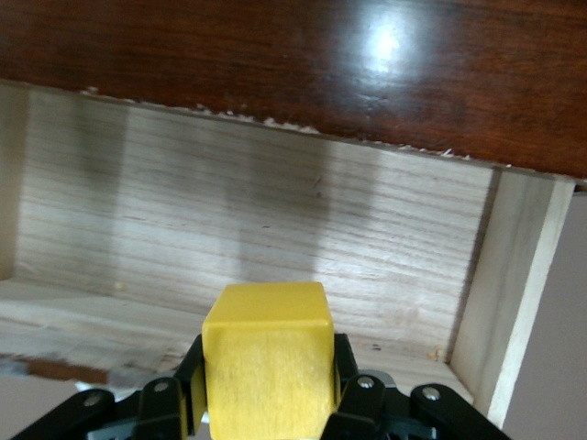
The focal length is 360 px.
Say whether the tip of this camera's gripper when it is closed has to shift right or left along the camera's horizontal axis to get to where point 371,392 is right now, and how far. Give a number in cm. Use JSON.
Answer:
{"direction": "right", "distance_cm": 3.4}

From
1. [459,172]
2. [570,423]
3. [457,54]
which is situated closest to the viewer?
[457,54]

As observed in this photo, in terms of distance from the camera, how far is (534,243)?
171 millimetres

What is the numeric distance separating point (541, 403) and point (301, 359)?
20.2cm

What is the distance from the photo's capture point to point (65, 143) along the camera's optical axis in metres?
0.225

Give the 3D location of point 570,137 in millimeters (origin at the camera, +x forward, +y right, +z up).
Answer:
(129, 101, 31)

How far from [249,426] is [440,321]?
142 millimetres

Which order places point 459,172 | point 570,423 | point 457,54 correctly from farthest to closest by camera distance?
point 570,423 > point 459,172 > point 457,54

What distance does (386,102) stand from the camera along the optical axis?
0.131 metres

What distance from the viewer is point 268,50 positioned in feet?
0.428

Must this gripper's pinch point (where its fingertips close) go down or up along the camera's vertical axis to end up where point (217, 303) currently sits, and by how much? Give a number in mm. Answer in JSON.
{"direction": "up", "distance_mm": 24}

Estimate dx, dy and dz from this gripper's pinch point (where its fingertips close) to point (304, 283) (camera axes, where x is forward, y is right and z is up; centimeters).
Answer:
(0.9, 1.5, 2.9)

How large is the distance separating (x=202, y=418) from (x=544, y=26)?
0.192 m

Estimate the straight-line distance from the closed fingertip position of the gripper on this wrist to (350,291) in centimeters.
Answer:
7.8

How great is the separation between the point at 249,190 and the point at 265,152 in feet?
0.082

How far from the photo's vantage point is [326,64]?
5.13 inches

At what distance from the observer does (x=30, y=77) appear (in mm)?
135

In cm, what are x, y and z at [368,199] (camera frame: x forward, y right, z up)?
(21.8, 4.4, 1.4)

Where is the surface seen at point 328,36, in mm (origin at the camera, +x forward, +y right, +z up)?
(129, 12, 68)

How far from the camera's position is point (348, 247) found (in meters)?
0.222

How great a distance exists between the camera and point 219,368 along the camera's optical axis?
13.2 cm

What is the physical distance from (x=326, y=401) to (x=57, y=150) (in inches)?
8.68

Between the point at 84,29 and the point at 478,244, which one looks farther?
the point at 478,244

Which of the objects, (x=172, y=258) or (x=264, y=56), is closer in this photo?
(x=264, y=56)

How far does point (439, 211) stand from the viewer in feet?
0.710

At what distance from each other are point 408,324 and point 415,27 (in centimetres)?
17.0

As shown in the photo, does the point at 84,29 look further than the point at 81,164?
No
